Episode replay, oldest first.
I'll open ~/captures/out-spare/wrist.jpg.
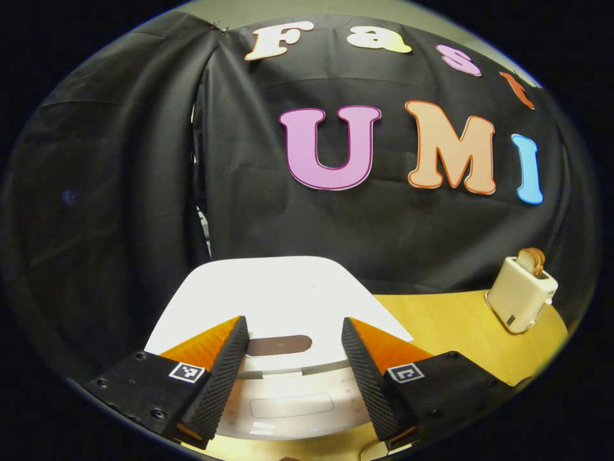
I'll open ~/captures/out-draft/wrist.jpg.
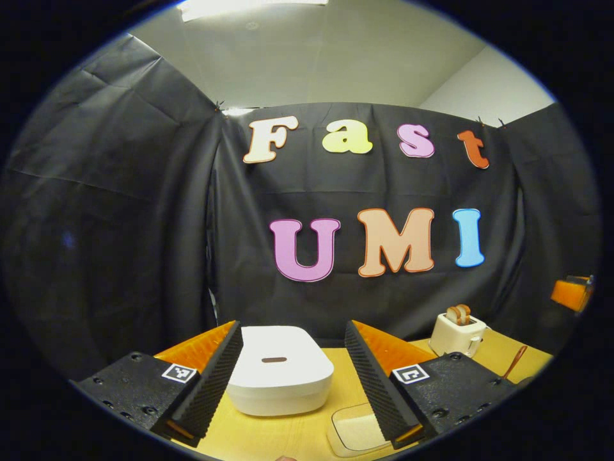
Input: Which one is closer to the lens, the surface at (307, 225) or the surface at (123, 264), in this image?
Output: The surface at (123, 264)
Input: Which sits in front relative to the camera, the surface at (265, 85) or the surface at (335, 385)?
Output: The surface at (335, 385)
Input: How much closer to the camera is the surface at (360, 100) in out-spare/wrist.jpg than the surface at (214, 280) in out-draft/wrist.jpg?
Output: 14.5 in
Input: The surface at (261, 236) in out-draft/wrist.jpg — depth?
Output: About 34.0 in
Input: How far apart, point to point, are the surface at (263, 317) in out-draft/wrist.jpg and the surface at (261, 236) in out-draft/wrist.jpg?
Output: About 16.2 in
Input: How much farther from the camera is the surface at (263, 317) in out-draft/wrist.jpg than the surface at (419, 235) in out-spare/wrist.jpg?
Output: 9.9 in
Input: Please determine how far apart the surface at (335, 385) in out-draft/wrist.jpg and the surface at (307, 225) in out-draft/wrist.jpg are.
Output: About 26.4 in
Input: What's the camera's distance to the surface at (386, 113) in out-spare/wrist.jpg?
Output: About 17.8 in
